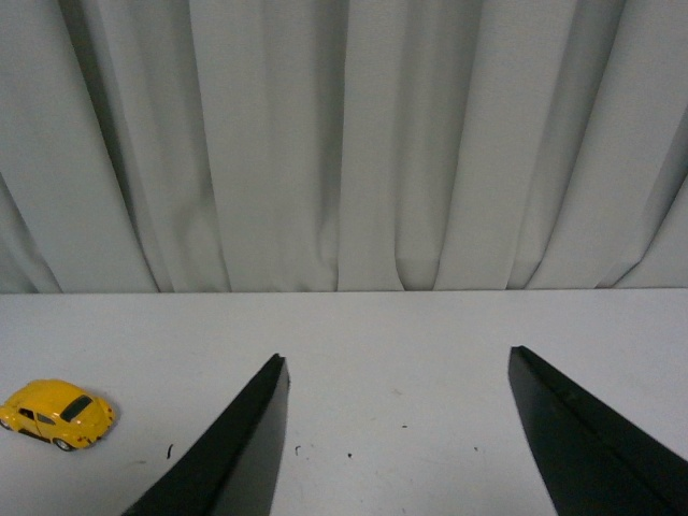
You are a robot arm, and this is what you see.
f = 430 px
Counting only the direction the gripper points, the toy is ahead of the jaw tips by 16.8 cm.
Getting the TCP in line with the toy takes 25.0 cm left and 21.7 cm down.
